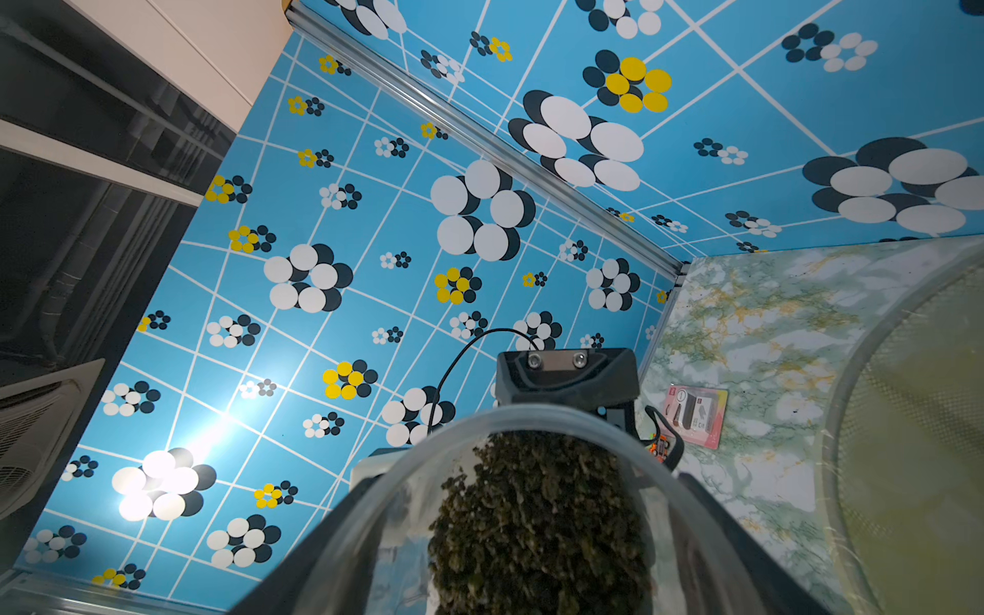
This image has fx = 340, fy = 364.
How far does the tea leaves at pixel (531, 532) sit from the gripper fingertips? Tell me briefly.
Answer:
0.009 metres.
